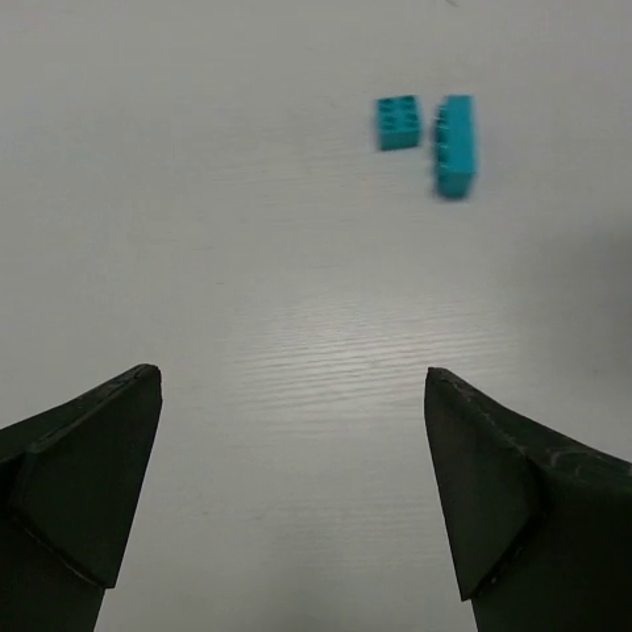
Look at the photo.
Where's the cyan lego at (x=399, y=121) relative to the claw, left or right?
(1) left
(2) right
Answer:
2
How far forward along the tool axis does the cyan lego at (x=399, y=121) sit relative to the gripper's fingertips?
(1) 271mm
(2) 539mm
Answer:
1
